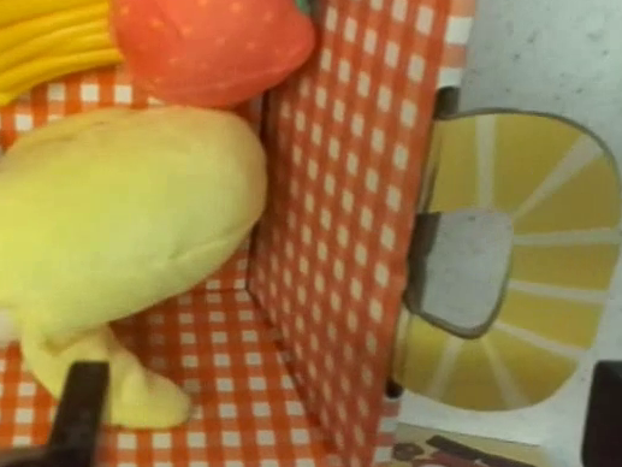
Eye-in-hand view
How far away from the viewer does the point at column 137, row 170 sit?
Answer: 0.237 m
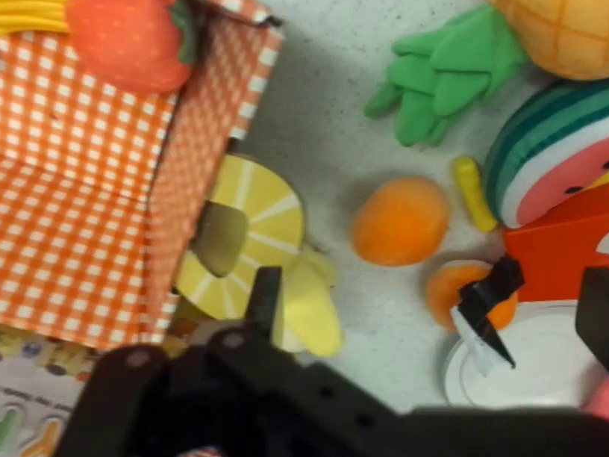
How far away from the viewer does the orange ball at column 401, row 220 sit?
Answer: 0.296 m
